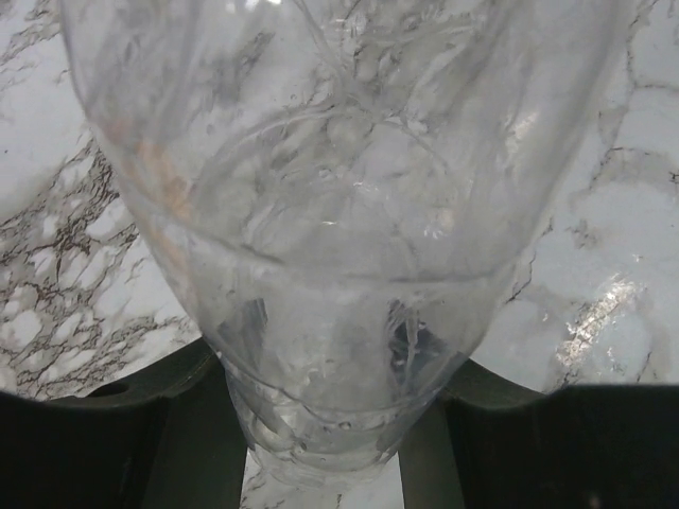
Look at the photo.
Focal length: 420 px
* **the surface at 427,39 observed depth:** 26 centimeters
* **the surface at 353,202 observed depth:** 25 centimeters
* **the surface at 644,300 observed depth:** 21 centimeters
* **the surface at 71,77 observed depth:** 30 centimeters
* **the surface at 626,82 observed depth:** 24 centimeters
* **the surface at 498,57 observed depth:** 25 centimeters
